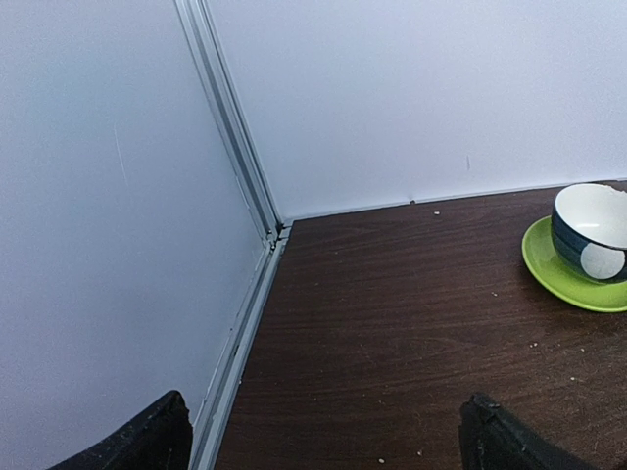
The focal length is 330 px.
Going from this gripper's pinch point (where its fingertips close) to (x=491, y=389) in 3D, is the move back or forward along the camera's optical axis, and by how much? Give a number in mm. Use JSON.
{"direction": "forward", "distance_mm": 113}

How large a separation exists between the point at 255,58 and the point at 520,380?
46.0cm

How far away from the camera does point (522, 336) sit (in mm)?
233

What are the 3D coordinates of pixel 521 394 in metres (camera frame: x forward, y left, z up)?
(0.194, -0.146, -0.109)

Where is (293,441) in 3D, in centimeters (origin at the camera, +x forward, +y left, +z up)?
(21.4, 2.1, -14.5)

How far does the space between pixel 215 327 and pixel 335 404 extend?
16.7 centimetres

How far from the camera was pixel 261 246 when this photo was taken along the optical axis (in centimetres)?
48.5

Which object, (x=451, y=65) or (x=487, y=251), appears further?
(x=451, y=65)

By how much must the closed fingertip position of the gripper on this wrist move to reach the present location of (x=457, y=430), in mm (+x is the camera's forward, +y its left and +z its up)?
(96, -92, -75)

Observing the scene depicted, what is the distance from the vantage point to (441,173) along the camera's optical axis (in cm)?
44.1

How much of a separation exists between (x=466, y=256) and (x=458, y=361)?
0.442 ft

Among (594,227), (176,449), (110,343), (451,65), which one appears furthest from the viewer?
(451,65)

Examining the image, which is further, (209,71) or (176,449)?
(209,71)

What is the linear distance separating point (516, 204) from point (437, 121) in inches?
6.00

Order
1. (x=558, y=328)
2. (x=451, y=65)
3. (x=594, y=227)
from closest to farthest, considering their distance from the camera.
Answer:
(x=558, y=328)
(x=594, y=227)
(x=451, y=65)

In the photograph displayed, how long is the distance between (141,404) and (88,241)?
0.430 feet

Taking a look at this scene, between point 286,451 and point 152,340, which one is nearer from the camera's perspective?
point 286,451

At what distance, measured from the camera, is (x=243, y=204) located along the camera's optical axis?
44.5 cm

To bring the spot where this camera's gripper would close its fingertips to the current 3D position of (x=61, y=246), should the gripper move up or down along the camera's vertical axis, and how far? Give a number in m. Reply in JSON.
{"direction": "up", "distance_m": 0.052}

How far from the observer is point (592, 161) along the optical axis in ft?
1.233

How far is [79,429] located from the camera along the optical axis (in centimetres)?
15.0

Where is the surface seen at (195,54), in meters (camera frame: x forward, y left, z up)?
(0.347, 0.159, 0.240)

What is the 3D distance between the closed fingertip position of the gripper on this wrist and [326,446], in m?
0.145

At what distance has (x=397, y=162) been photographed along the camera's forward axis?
442 millimetres

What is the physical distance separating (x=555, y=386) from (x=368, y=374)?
15.0 cm

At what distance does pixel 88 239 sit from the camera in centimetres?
19.4

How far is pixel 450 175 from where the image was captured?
1.444ft
